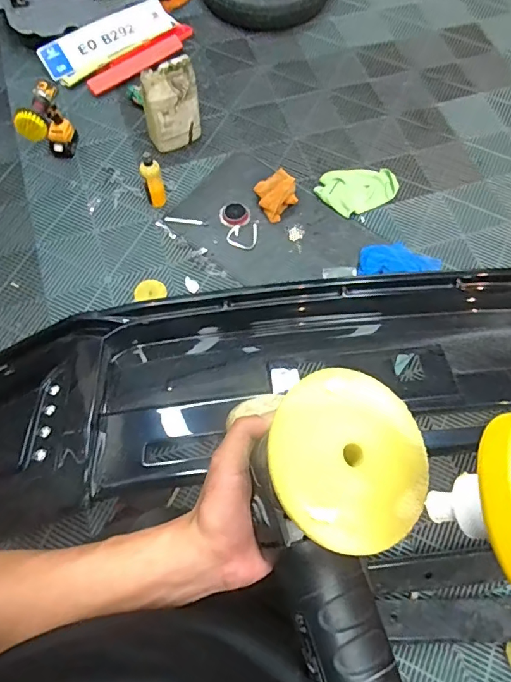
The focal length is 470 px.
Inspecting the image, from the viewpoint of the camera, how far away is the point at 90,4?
6.081 feet

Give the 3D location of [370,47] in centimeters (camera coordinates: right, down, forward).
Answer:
(47.3, -120.3, 192.8)

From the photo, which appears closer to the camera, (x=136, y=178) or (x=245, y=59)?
(x=136, y=178)

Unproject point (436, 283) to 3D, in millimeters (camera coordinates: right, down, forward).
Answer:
(383, -122, 996)

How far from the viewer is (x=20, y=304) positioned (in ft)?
4.855

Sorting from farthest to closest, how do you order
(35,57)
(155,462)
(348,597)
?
(35,57)
(155,462)
(348,597)

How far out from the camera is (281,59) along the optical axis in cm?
194.8

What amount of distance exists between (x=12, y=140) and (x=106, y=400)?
1.303 m

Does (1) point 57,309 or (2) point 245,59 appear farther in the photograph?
(2) point 245,59

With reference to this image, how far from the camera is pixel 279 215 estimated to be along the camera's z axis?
156.7 cm

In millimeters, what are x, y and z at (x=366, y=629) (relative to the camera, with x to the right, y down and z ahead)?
(75, 195, 318)

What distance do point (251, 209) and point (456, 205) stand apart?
0.711m

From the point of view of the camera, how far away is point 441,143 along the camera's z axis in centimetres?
171.9

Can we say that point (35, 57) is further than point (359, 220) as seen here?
Yes

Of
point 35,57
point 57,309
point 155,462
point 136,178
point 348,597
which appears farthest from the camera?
point 35,57

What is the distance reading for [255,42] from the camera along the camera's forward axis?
2.013 meters

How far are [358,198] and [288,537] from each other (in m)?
1.487

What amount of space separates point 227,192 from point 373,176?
518 mm

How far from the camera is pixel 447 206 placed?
1.620 m

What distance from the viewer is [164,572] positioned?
325 mm

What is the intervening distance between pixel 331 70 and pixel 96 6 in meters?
0.962

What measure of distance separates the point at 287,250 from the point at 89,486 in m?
0.989

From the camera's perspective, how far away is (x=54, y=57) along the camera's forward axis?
182.2 cm
